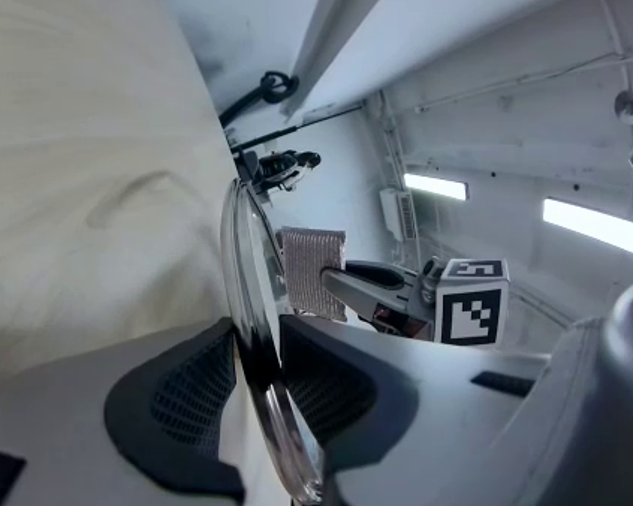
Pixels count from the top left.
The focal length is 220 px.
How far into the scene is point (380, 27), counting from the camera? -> 0.85 metres
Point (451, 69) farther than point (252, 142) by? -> 0.45 metres
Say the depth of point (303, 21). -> 0.80 metres
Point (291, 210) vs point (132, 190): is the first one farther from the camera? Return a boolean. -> true
